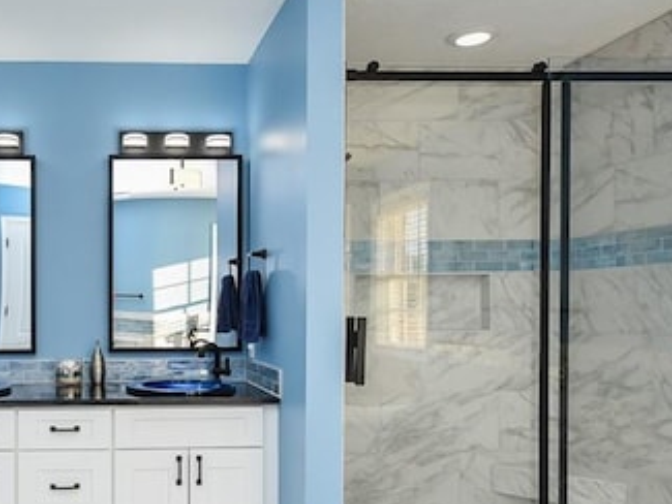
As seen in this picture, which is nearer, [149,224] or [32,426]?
[32,426]

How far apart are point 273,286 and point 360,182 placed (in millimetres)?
644

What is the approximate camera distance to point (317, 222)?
294cm

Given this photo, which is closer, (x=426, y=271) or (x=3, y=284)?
(x=426, y=271)

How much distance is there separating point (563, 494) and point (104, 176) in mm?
2481

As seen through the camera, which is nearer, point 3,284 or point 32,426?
point 32,426

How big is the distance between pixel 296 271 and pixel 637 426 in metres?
1.43

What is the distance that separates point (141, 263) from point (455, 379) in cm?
162

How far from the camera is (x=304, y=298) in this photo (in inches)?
116

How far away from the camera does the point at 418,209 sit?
126 inches

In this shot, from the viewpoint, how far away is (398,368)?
125 inches

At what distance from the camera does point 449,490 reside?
126 inches

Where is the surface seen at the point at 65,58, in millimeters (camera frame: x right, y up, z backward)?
(-1275, 905, -3945)

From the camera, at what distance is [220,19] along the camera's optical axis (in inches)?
139

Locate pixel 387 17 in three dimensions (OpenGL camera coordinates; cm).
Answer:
(20, 95, -359)

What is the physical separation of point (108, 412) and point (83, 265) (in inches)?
36.5

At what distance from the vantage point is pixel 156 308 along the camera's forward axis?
155 inches

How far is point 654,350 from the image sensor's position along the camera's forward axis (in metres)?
3.28

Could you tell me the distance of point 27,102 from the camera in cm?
396

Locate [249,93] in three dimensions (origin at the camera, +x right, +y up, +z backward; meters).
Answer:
(-0.42, 0.75, -4.08)

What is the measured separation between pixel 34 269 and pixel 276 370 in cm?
133
